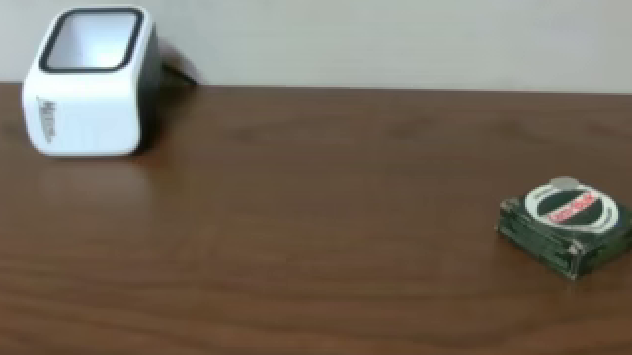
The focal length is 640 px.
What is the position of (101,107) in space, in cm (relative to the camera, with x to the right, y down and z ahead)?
(-16.1, -5.3, 49.0)

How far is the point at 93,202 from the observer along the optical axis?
1.513ft

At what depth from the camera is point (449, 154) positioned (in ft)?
1.65

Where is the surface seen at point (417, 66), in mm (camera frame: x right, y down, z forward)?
(97, -106, 607)

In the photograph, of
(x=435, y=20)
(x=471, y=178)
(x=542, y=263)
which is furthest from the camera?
(x=435, y=20)

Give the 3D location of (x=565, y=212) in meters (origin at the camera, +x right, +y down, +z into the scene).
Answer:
(0.154, 0.021, 0.388)

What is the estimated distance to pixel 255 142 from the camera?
1.750ft

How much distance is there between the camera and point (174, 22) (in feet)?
2.01

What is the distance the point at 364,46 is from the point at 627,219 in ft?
1.00

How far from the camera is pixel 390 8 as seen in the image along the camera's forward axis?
0.58 m

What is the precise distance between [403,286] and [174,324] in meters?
0.13

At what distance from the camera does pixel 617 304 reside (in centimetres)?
35.0

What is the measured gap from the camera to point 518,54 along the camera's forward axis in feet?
1.94

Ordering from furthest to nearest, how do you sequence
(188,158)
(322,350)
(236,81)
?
(236,81), (188,158), (322,350)

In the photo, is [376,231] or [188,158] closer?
[376,231]

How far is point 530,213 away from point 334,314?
138 mm

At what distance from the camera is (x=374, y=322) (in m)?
0.34

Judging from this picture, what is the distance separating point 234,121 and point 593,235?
0.32 m

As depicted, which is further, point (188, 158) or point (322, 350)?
point (188, 158)

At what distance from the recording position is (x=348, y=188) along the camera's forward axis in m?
0.47

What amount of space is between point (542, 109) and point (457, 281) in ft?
0.87

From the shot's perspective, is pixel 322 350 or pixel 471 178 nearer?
pixel 322 350

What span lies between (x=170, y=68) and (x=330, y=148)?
21.1 cm
